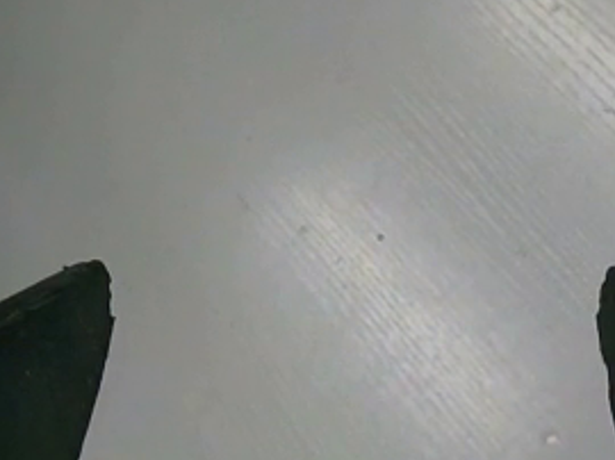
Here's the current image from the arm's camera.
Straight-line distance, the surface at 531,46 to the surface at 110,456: two hundred eighty-one millimetres.
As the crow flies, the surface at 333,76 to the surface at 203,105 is seventy-five millimetres.
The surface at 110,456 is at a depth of four hundred fifty-four millimetres.
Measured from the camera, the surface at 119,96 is four hundred eighty millimetres away.
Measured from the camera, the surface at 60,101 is five hundred four millimetres away.
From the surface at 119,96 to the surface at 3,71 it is ninety-six millimetres.
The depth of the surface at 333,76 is four hundred ten millimetres.
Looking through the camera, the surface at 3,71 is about five hundred thirty-three millimetres away.
